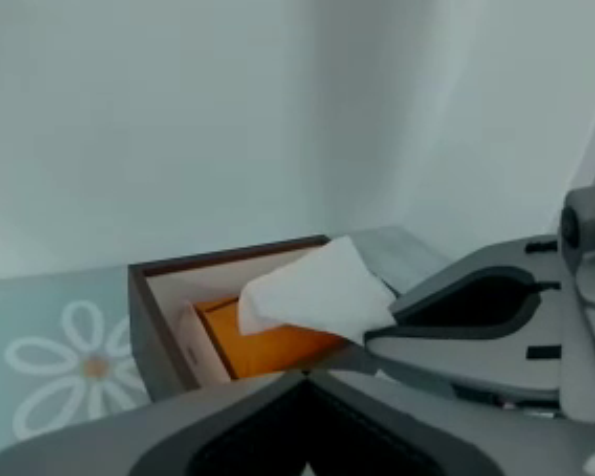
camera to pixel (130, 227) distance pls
It's about 324 mm away.

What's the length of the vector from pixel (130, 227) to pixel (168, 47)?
That's roughly 188 mm.

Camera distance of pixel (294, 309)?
184 mm from the camera.

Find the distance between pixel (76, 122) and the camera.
Its depth is about 241 mm.

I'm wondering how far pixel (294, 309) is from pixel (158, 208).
roughly 225 mm

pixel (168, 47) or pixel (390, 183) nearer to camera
Pixel (168, 47).

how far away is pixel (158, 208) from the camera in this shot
333 mm, roughly.

